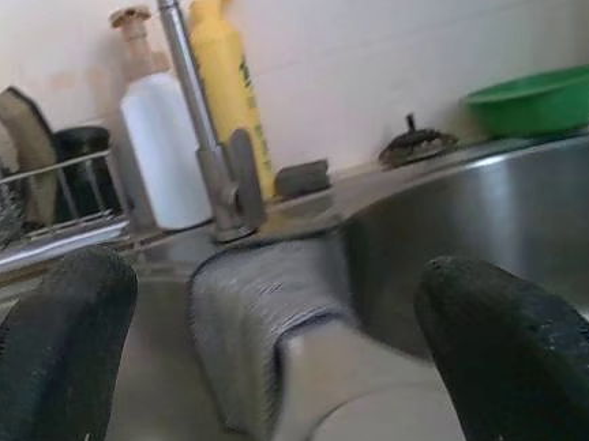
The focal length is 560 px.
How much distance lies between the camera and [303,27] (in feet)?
1.774

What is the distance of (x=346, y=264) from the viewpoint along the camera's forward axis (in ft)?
1.318

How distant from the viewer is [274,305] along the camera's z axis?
0.958 feet

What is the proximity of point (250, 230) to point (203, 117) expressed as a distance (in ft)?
0.303

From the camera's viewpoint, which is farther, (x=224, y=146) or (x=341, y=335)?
(x=224, y=146)

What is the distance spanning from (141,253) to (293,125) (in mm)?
203

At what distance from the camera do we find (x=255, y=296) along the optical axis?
0.312 m

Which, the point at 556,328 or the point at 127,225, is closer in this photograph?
the point at 556,328

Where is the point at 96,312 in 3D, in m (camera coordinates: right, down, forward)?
(-0.028, 0.013, 0.077)

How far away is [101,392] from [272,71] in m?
0.489

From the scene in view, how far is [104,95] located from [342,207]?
0.240 metres

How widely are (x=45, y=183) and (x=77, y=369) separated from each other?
16.03 inches

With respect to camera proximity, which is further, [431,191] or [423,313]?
[431,191]

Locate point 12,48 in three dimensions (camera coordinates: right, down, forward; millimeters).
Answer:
(-248, -152, 464)

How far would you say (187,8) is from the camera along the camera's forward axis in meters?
0.501

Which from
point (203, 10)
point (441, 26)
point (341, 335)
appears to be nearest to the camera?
point (341, 335)

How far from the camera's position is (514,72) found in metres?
0.617

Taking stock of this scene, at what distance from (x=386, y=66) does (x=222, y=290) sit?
0.338 meters

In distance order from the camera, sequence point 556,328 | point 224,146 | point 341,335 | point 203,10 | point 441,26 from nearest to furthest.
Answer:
1. point 556,328
2. point 341,335
3. point 224,146
4. point 203,10
5. point 441,26

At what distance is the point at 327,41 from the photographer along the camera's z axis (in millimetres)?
551

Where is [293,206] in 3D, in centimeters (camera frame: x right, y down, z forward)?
(-0.2, -1.3, 48.6)

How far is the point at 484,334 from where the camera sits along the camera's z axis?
81 mm

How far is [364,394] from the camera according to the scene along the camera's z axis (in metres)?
0.204
